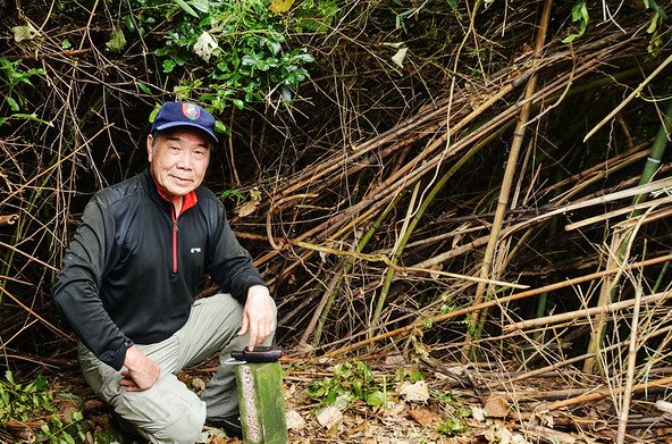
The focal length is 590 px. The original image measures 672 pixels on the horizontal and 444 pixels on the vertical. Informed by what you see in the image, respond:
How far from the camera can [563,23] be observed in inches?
123

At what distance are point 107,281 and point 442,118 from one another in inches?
76.2

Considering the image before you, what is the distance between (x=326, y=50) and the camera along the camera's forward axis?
333 centimetres

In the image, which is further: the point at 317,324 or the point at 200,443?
the point at 317,324

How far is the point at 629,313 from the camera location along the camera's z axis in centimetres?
291

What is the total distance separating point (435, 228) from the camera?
358 cm

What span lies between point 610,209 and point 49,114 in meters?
2.95

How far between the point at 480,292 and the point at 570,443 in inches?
35.1

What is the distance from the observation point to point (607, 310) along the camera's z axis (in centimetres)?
276

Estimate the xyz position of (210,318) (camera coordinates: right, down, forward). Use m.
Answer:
(-0.61, 0.47, 2.83)

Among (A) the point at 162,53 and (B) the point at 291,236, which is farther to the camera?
(B) the point at 291,236

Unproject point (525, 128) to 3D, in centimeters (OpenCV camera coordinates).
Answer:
(100, -49, 318)

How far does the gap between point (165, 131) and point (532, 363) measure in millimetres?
2405

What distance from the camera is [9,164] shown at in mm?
2631

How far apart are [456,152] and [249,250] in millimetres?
1352

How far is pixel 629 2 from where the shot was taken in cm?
301

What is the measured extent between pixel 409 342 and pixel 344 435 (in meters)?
0.73

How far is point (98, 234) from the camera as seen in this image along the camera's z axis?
2391mm

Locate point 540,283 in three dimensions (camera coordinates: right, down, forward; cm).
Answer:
(125, 38, 363)

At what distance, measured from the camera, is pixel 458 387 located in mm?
3084

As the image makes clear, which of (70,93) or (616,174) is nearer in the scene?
(70,93)
